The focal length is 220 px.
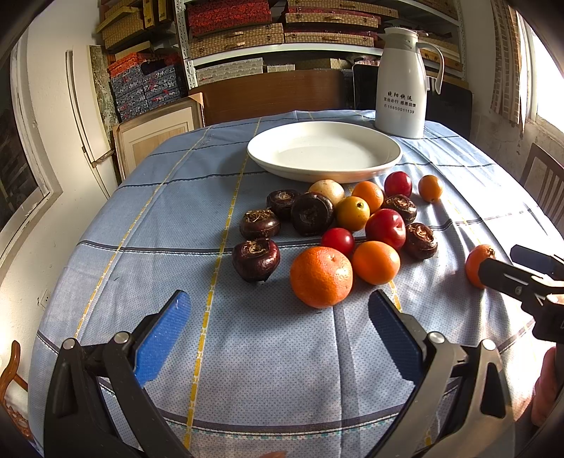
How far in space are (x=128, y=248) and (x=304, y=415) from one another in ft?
0.89

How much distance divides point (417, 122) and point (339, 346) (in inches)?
21.39

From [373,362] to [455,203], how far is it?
262 mm

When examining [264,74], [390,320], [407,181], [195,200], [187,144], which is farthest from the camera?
[264,74]

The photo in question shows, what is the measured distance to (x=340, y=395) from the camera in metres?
0.11

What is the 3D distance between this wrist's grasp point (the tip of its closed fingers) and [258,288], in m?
0.06

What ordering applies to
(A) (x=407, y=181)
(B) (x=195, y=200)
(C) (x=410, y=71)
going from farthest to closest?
(C) (x=410, y=71) → (B) (x=195, y=200) → (A) (x=407, y=181)

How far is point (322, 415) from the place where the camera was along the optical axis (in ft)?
0.32

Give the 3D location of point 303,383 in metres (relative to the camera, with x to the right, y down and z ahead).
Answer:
(0.016, 0.101, 0.118)

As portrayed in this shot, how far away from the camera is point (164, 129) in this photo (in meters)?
1.05

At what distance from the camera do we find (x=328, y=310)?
15.9 centimetres

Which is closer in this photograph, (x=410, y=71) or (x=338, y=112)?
(x=410, y=71)

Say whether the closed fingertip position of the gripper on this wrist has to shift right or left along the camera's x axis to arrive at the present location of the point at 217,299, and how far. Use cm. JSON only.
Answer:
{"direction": "left", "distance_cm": 5.3}

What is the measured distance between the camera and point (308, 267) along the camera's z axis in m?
0.14

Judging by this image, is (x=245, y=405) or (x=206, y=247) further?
(x=206, y=247)

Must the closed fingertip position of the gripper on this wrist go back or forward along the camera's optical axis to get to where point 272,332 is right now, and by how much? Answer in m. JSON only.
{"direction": "forward", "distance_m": 0.020}

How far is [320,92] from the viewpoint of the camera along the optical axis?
1.05 meters

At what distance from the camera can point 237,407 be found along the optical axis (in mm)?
108

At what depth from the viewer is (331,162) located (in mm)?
336

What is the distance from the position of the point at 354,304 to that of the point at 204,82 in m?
1.36

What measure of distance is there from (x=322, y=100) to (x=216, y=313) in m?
1.28

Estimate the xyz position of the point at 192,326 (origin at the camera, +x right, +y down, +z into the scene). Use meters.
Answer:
(-0.071, 0.078, 0.157)

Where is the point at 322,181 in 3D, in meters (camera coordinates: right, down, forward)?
(0.049, -0.057, 0.238)

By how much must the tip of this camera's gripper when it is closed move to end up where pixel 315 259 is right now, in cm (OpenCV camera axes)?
(2.6, -1.6, 1.7)

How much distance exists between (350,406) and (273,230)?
0.17 m

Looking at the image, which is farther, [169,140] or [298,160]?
[169,140]

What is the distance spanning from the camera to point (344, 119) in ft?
1.80
